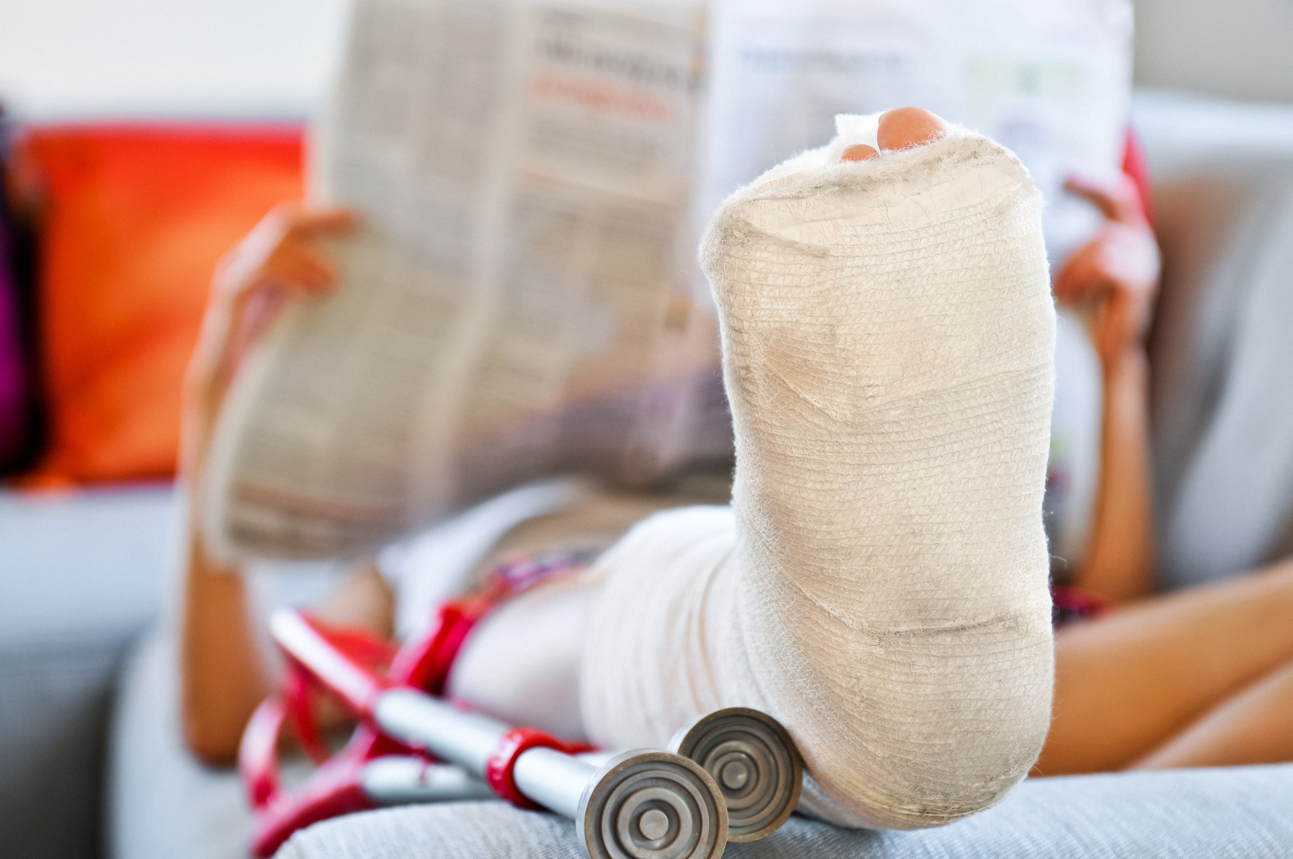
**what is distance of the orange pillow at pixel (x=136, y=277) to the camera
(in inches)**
The estimated depth of the orange pillow at pixel (x=136, y=277) from the camera is 61.9 in.

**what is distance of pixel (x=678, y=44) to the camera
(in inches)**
The estimated depth of pixel (x=678, y=44) from the camera is 40.9 in.

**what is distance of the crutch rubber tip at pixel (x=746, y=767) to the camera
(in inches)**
The estimated depth of the crutch rubber tip at pixel (x=746, y=767) from the camera is 27.8 in.

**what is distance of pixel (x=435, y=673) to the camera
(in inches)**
The estimated depth of pixel (x=435, y=673) from the camera is 39.1 in.

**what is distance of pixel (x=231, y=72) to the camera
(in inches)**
The estimated depth of pixel (x=231, y=72) from the camera is 76.5 in.

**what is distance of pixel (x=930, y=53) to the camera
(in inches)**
The estimated depth of pixel (x=930, y=53) from the camera is 40.8 in.

